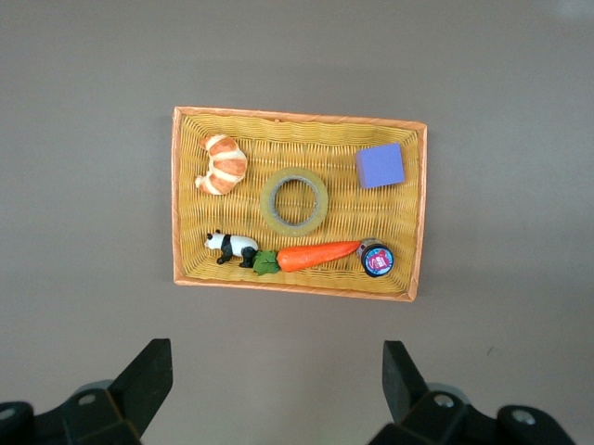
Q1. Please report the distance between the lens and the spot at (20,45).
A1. 24.1 in

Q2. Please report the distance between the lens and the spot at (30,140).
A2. 24.7 in

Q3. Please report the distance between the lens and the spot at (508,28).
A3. 23.3 in

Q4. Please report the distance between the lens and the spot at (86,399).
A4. 4.1 in

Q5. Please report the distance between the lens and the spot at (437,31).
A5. 23.5 in

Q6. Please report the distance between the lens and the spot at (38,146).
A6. 24.7 in

